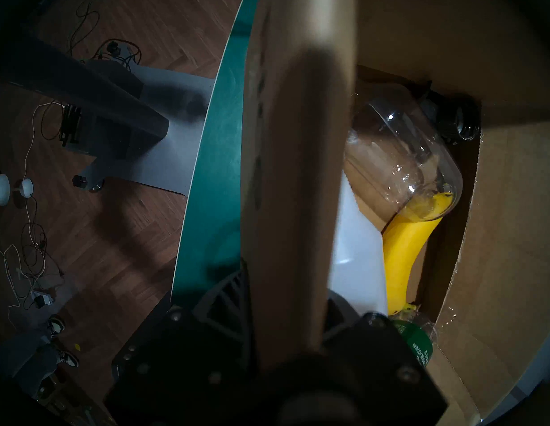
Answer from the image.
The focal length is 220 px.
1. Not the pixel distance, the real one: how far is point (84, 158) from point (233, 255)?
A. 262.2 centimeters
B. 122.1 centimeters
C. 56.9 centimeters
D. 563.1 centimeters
B
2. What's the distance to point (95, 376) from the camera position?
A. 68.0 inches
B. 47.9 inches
B
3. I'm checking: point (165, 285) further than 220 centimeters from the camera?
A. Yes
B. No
B
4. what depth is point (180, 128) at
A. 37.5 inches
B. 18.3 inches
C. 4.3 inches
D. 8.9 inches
A
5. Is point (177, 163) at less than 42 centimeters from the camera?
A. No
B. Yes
A
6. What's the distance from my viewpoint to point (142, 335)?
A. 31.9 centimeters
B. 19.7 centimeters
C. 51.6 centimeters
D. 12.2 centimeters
A
